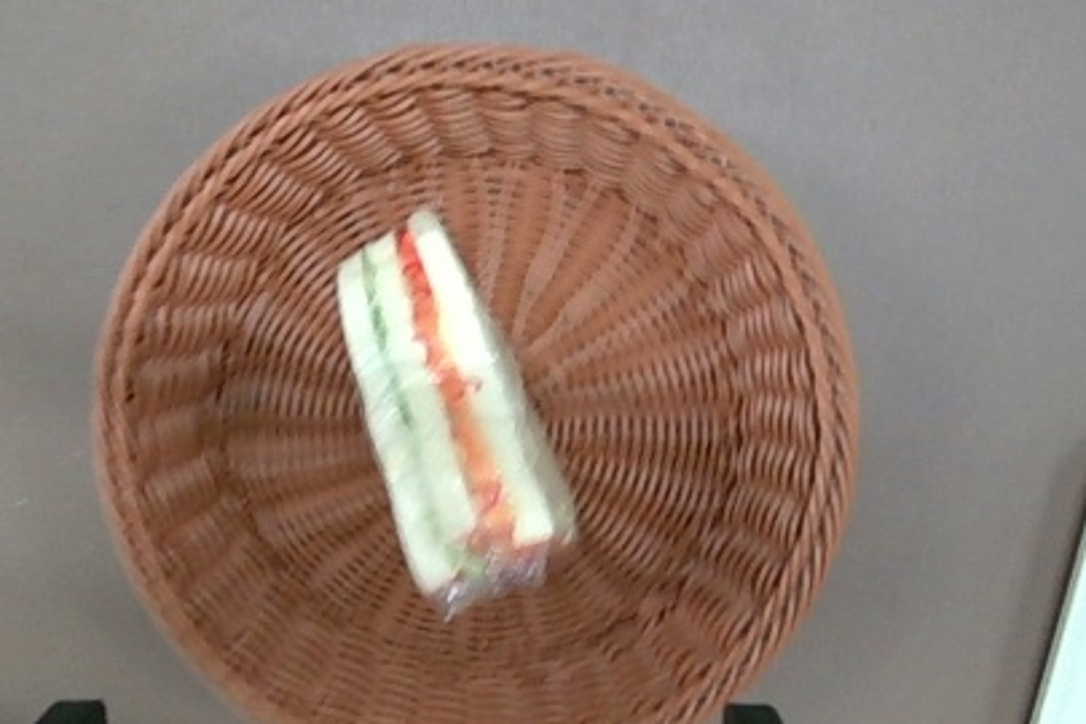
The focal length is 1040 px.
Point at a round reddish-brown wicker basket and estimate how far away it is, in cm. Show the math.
Position in the image: (226, 293)
Edges: (95, 418), (856, 418)
Span in pixels = 856 - 95 = 761 px
True span ~ 29.0 cm
Depth = focal length * true span / span in pixels = 1040 * 29.0 / 761 = 39.6 cm
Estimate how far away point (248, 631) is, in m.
0.43
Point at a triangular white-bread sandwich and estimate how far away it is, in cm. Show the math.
Position in the image: (451, 433)
Edges: (371, 439), (518, 380)
Span in pixels = sqrt((518 - 371)**2 + (439 - 380)**2) = 158 px
True span ~ 5.4 cm
Depth = focal length * true span / span in pixels = 1040 * 5.4 / 158 = 35.5 cm
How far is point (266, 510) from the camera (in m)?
0.45
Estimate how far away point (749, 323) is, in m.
0.41
